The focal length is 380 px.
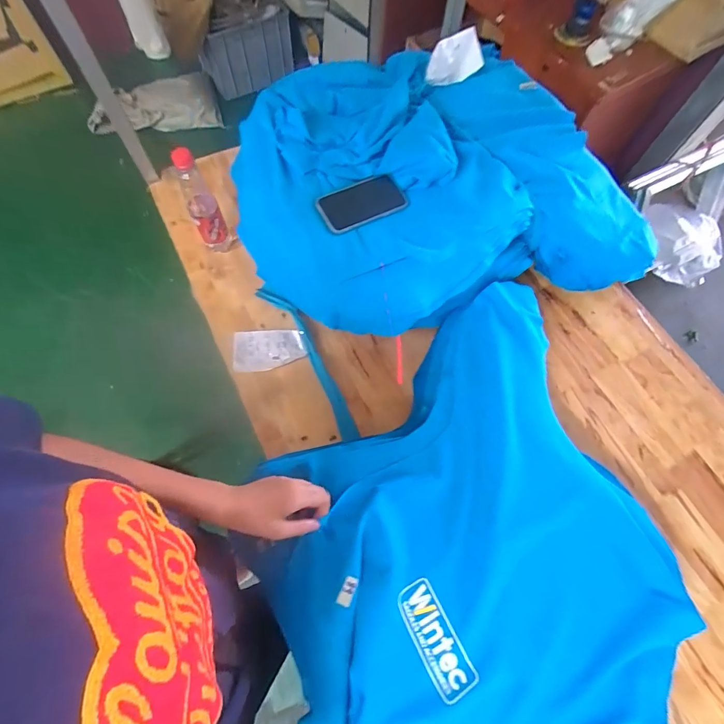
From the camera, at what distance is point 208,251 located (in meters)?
0.795

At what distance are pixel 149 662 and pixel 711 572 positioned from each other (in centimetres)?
79.4

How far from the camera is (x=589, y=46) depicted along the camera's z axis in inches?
51.84

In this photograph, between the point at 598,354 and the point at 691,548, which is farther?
the point at 598,354

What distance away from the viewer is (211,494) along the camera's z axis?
459 mm

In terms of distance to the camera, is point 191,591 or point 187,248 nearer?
point 191,591

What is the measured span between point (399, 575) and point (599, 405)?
480mm

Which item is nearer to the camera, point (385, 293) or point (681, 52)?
point (385, 293)

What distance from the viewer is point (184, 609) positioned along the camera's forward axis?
319mm

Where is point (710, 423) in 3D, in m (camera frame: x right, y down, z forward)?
(0.643, 0.114, 0.705)

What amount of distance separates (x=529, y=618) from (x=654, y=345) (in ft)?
1.914

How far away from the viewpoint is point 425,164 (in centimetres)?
65.2

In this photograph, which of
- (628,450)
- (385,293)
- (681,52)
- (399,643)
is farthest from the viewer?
(681,52)

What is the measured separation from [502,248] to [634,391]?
373 mm

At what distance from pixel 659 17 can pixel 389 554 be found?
183.6 centimetres

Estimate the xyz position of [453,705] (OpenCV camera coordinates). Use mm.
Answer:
(107, 398, 443)

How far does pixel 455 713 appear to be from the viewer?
0.440 metres

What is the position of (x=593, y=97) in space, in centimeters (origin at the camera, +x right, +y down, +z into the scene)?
(77.6, -88.9, 128.2)

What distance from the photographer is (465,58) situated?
30.86 inches

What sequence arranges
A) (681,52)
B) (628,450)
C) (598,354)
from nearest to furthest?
(628,450), (598,354), (681,52)

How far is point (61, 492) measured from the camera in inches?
10.41

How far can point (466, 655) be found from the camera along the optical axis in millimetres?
466

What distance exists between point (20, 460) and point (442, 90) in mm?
883
